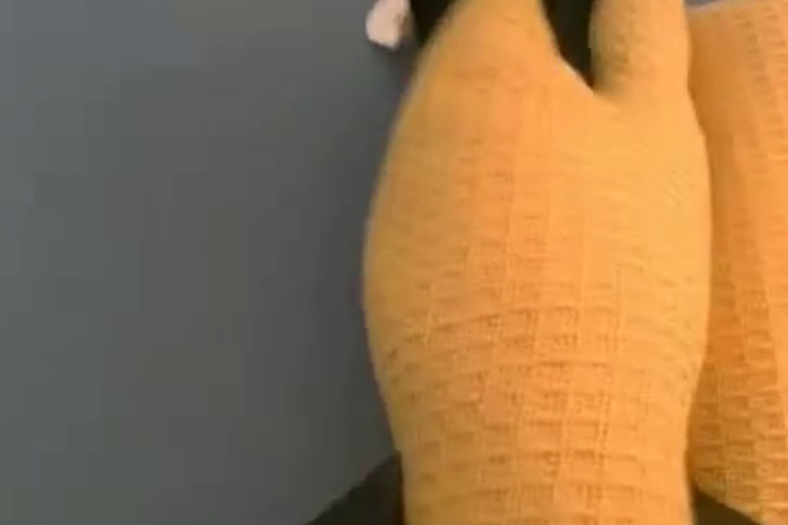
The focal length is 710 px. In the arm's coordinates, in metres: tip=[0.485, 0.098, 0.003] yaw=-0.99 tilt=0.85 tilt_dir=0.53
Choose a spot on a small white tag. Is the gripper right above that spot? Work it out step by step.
Small white tag: pixel (388, 22)
Spot straight below the gripper: (523, 478)
Gap right in the image ≈ -0.025 m
Gap up in the image ≈ 0.100 m
Image right, in the arm's axes = (cos(yaw), sin(yaw)) = (cos(-0.99), sin(-0.99)) = (0.549, -0.836)
Image up, in the arm's axes = (-sin(yaw), cos(yaw)) = (0.836, 0.549)
Move = gap right × image right + gap up × image up = -0.025 × (0.549, -0.836) + 0.100 × (0.836, 0.549) = (0.070, 0.076) m
Target = tip + move = (0.485, 0.098) + (0.070, 0.076) = (0.555, 0.174) m
Distance to move = √(0.070² + 0.076²) = 0.103 m
Lined up (within 0.02 m)? 0.103 ≥ 0.02, so no
